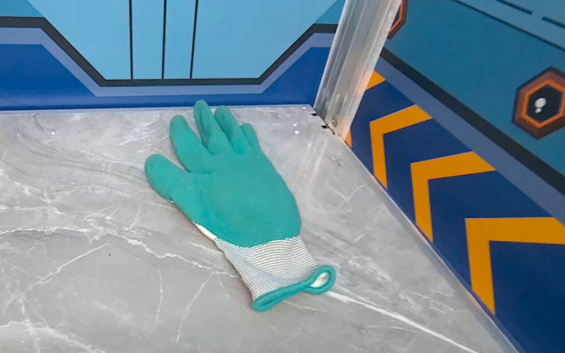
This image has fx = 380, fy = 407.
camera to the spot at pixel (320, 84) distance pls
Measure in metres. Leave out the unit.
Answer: 0.556
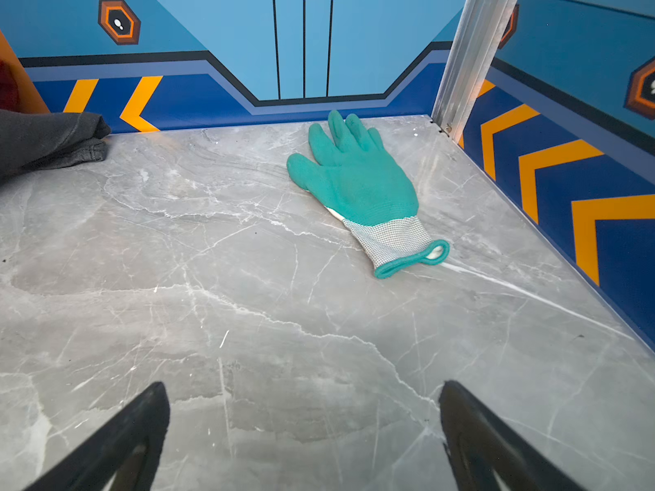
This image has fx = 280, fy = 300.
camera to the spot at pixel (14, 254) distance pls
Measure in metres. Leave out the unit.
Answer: 0.214
